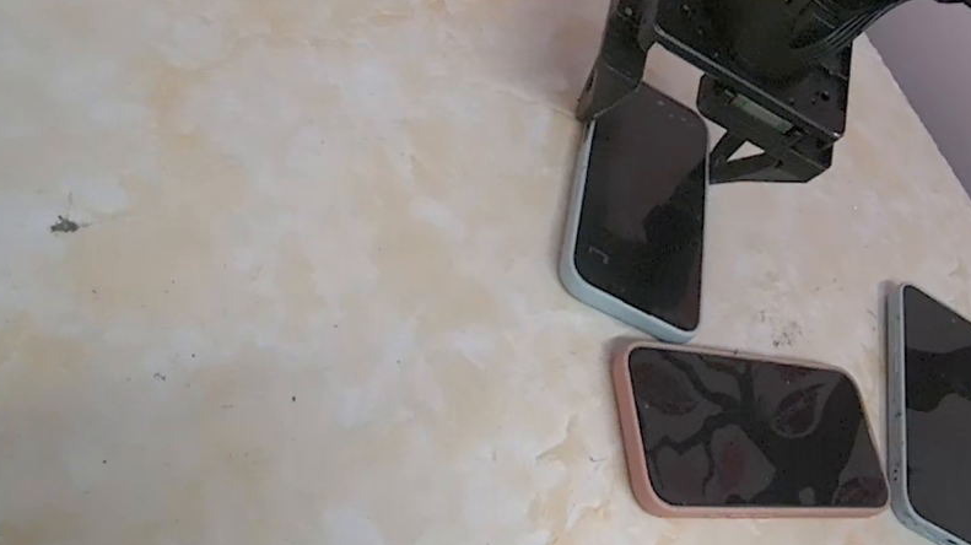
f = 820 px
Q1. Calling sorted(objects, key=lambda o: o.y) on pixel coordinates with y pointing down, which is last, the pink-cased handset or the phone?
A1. The pink-cased handset

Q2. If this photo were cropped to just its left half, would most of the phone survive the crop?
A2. No

